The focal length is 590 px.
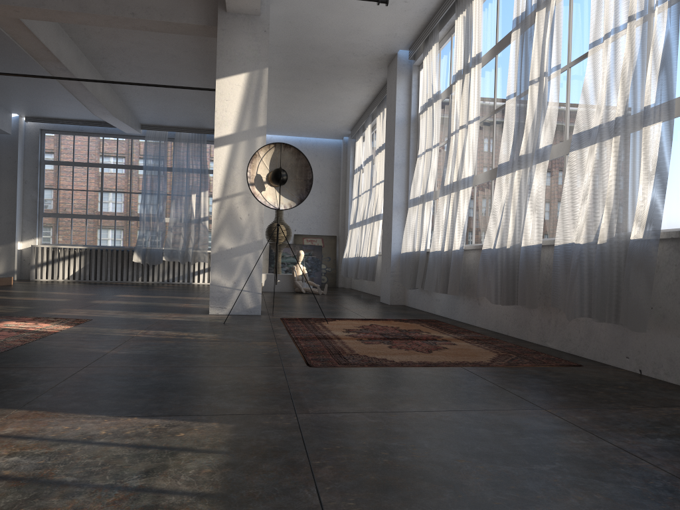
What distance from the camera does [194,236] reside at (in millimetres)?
14810

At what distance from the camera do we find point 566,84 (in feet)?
15.8

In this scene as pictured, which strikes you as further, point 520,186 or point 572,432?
point 520,186

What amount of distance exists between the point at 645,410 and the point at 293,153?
4.70 m

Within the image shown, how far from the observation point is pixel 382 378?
3.22m

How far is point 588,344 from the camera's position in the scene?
4191mm

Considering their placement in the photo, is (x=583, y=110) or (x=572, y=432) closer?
(x=572, y=432)

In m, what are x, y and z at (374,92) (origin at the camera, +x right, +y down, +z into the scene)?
(0.19, -3.40, 11.42)

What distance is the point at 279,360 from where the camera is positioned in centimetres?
373

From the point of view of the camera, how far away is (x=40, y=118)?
563 inches

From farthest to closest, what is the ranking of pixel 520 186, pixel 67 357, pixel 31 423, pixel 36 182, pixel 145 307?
pixel 36 182, pixel 145 307, pixel 520 186, pixel 67 357, pixel 31 423

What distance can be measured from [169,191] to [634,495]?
14.9 meters

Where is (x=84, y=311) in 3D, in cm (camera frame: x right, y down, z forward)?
(-318, 49, 668)

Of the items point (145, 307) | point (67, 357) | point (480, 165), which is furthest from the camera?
point (145, 307)

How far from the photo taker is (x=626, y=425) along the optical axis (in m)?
2.39

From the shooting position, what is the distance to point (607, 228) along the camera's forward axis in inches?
144

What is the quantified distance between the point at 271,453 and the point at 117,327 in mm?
3847

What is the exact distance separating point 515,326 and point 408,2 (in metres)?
4.52

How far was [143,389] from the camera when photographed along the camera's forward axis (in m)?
2.78

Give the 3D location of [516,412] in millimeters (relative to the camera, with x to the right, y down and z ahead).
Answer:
(659, 628, 2547)

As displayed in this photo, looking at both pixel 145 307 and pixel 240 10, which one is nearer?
pixel 240 10

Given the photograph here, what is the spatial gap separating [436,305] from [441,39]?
3676mm

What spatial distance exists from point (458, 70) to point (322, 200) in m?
9.24
